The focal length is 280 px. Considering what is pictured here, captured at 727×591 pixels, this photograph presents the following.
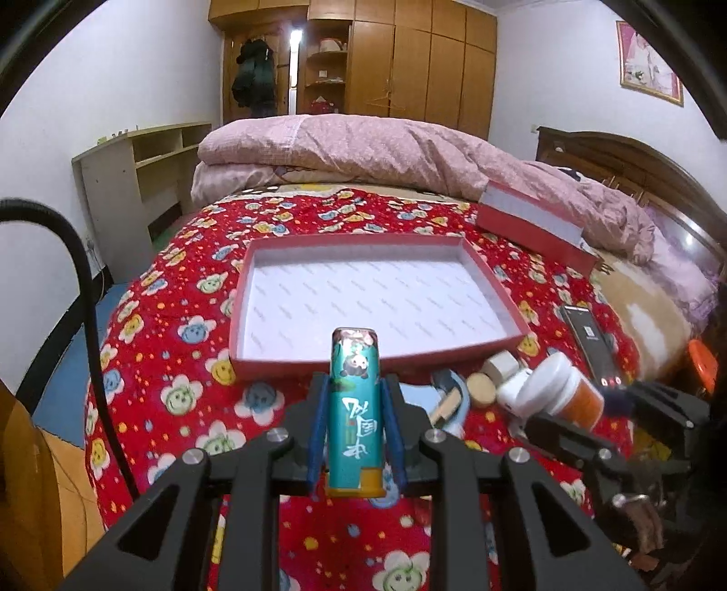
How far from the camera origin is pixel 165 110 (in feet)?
4.38

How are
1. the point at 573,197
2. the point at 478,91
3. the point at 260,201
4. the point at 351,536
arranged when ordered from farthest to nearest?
the point at 478,91
the point at 573,197
the point at 260,201
the point at 351,536

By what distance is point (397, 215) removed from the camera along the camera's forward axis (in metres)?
0.52

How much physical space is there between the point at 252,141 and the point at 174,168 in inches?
57.65

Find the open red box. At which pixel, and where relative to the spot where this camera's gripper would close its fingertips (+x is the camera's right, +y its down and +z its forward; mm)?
(371, 295), offset (21, -51, 172)

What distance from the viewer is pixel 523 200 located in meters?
0.54

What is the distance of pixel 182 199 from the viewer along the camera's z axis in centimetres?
178.8

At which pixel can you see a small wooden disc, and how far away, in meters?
(482,389), 0.219 meters

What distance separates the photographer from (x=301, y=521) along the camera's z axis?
14.7 centimetres

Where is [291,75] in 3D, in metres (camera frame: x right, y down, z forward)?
(-0.686, -2.694, 2.287)

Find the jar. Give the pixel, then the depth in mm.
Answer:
(564, 387), 107 mm

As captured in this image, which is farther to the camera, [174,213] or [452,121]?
[452,121]

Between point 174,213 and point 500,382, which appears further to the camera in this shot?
point 174,213

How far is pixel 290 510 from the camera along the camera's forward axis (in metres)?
0.15

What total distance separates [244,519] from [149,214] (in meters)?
2.02

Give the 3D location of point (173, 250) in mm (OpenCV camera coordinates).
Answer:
(-295, -100, 386)

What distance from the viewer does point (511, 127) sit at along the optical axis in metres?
2.05

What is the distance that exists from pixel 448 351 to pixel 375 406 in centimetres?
12.6

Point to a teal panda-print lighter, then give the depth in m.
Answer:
(356, 423), 0.108 m

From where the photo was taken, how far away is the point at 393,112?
7.562 ft

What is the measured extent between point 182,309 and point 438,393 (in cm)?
27.0
